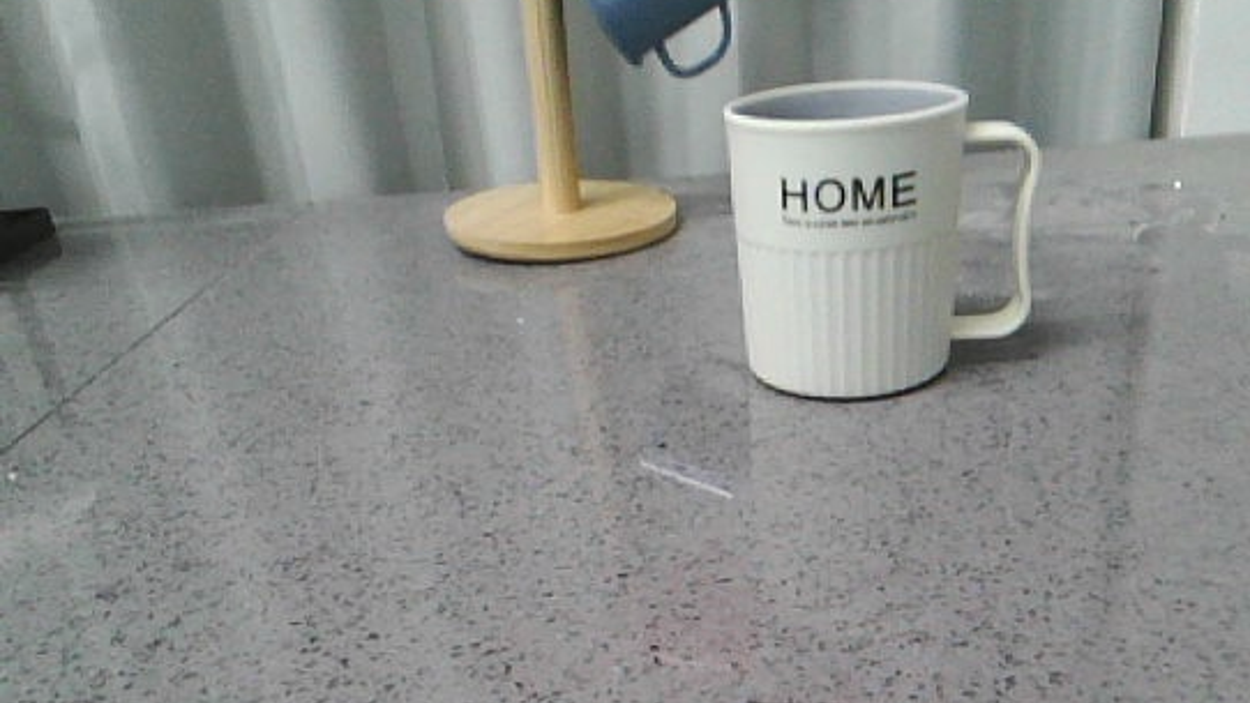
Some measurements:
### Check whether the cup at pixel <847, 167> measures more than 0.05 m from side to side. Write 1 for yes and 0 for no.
1

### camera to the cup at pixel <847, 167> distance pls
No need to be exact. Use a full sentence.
By my estimate, the cup at pixel <847, 167> is 0.36 m from the camera.

